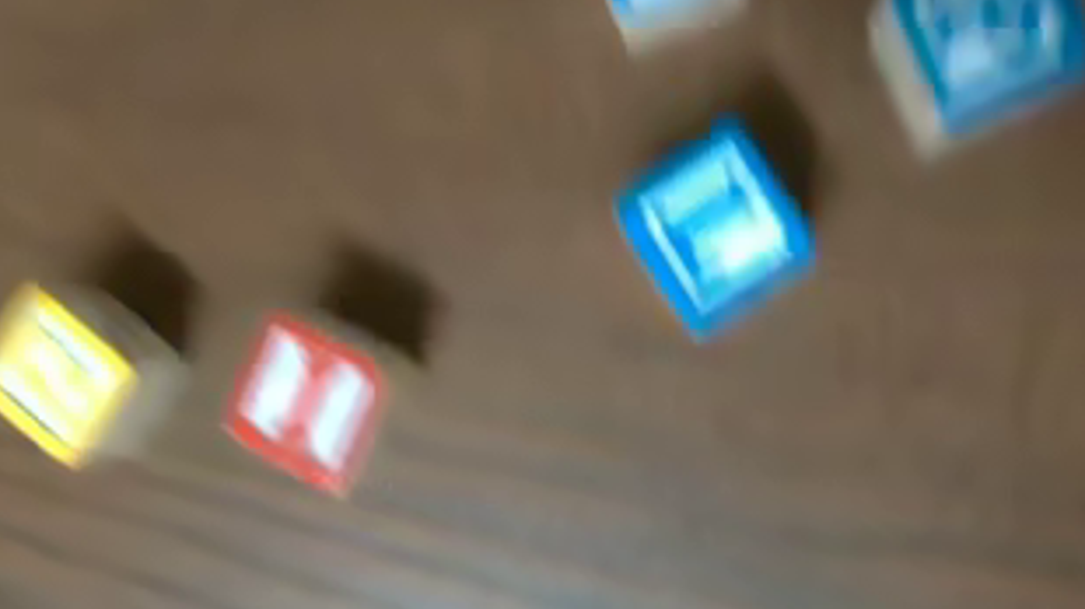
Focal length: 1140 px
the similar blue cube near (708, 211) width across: 3.0 cm
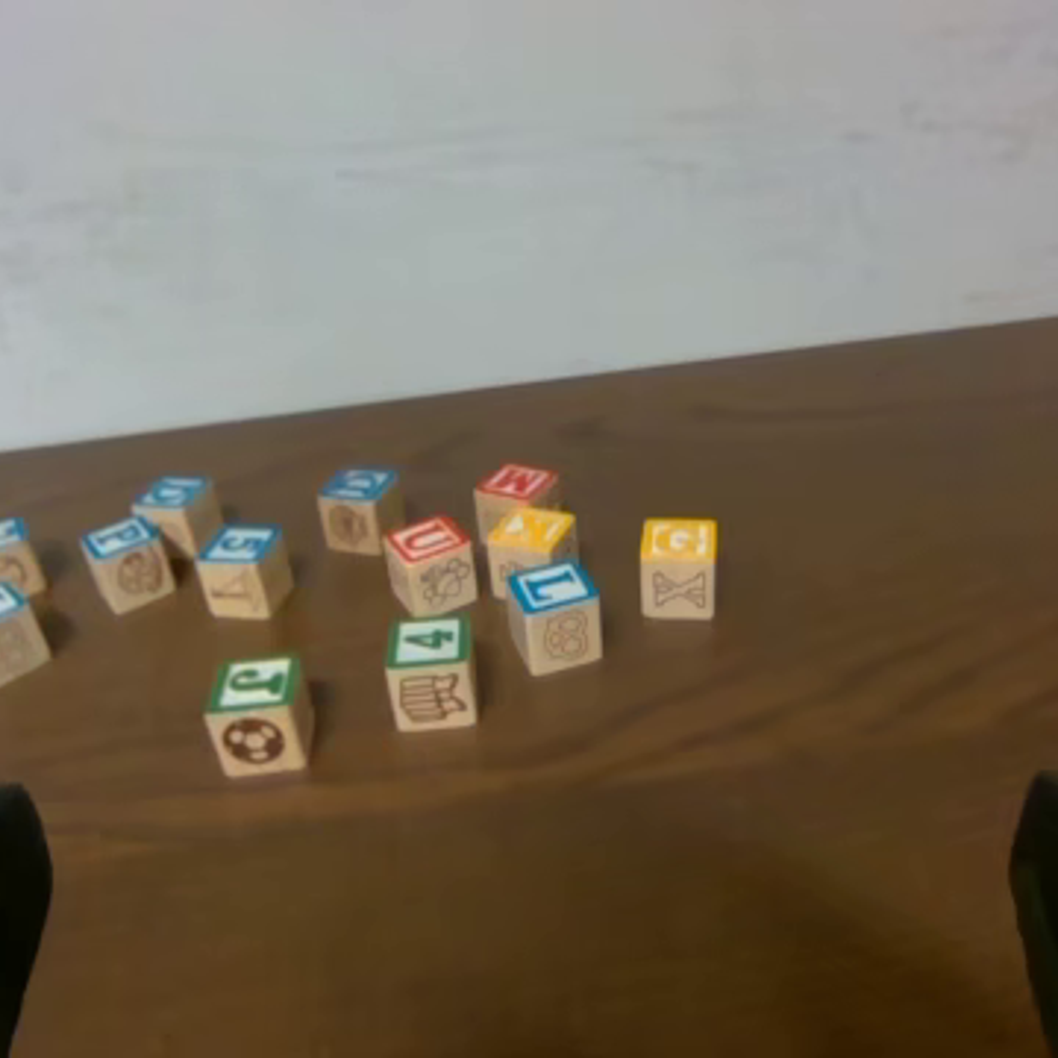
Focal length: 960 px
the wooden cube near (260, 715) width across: 3.5 cm
